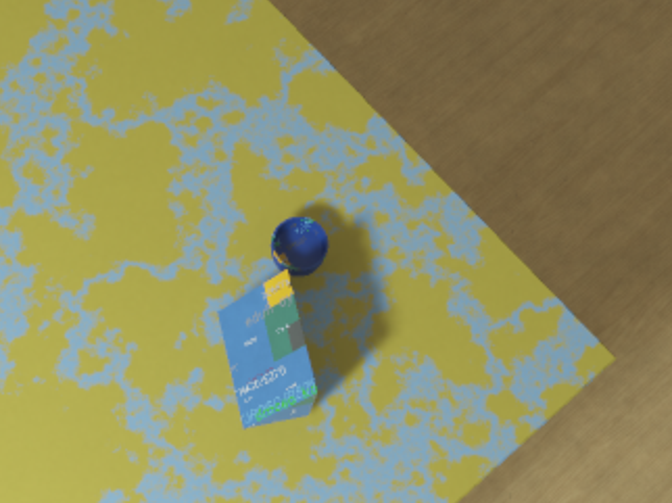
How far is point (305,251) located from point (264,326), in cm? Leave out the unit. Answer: 11
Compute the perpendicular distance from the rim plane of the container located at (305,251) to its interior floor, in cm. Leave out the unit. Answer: 2
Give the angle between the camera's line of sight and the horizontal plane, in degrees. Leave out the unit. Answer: 68
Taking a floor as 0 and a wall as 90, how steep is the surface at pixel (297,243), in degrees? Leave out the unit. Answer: 0
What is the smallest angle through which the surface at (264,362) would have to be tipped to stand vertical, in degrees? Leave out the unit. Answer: 36
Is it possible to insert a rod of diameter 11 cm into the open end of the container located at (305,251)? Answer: nope
